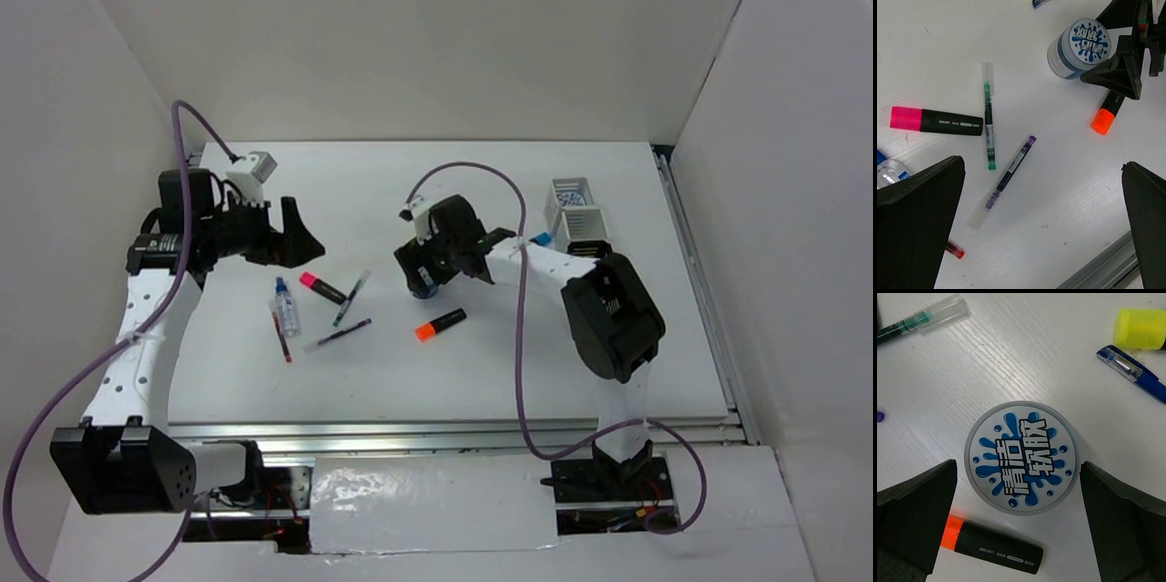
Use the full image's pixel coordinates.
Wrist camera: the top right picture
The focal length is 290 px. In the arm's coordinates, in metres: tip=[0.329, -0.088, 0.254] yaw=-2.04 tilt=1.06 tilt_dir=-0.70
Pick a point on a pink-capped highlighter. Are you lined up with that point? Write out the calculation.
Pink-capped highlighter: pixel (933, 120)
Spot straight below the gripper: (977, 168)
Error right in the picture ≈ -0.056 m
Error up in the picture ≈ 0.055 m
Picture right, in the arm's axes = (cos(yaw), sin(yaw)) = (cos(-2.04), sin(-2.04)) = (-0.452, -0.892)
Picture up, in the arm's axes = (-sin(yaw), cos(yaw)) = (0.892, -0.452)
Move = error right × picture right + error up × picture up = -0.056 × (-0.452, -0.892) + 0.055 × (0.892, -0.452) = (0.074, 0.025) m
Goal = tip + move = (0.329, -0.088) + (0.074, 0.025) = (0.403, -0.063) m
Distance to move = √(0.074² + 0.025²) = 0.078 m
Lined up (within 0.02 m)? 0.078 ≥ 0.02, so no
